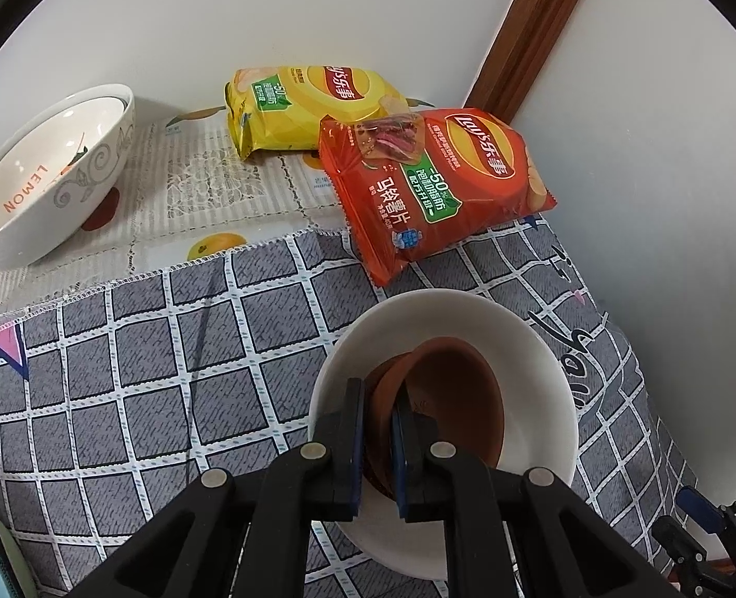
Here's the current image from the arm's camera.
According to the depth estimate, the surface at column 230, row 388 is 149 millimeters from the camera.
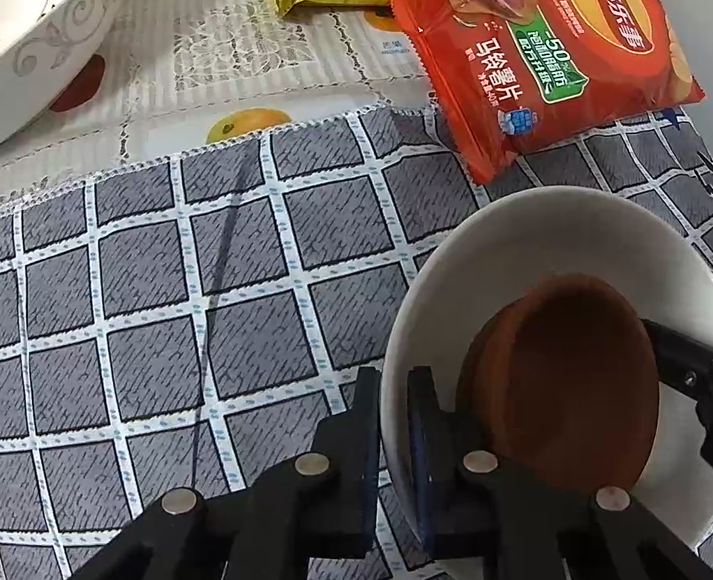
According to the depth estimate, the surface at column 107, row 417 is 136 millimeters from the camera.
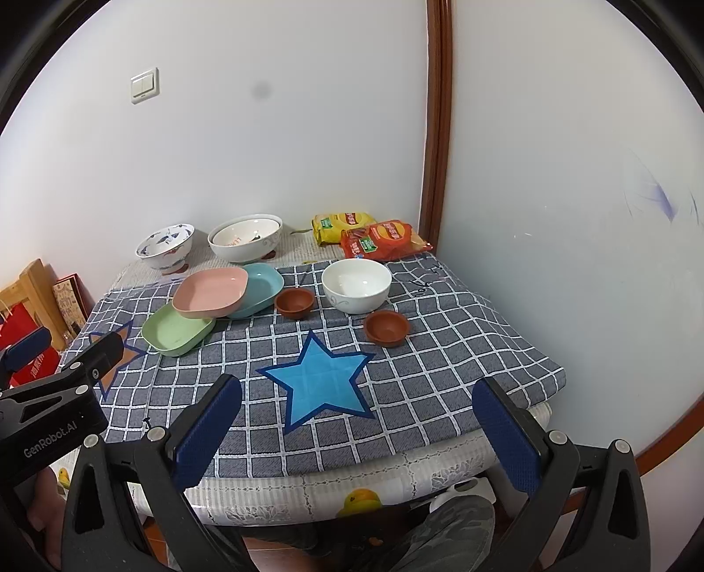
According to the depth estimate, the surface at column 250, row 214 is 700 millimeters from the camera.
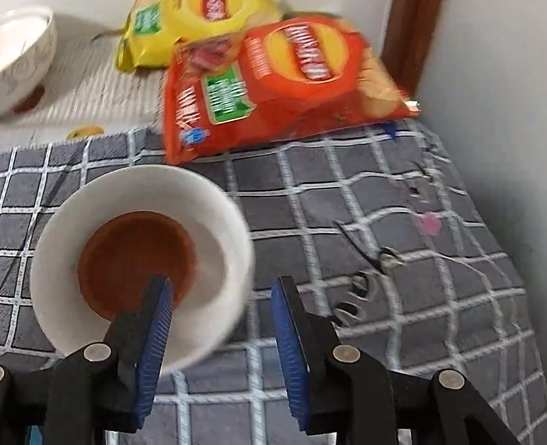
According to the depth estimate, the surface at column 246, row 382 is 193 millimeters from the camera.
